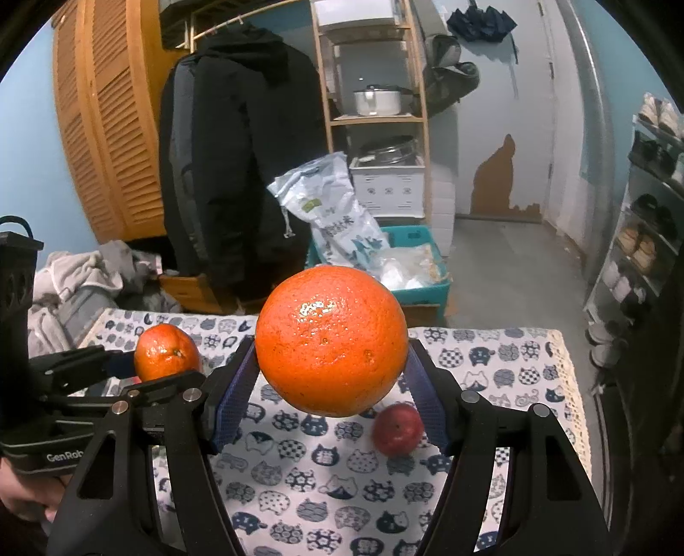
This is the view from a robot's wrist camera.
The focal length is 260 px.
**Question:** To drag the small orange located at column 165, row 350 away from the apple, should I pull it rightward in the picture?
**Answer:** no

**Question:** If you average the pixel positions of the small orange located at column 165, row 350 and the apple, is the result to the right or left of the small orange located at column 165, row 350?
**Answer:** right

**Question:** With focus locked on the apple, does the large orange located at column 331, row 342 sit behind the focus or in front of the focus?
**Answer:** in front of the focus

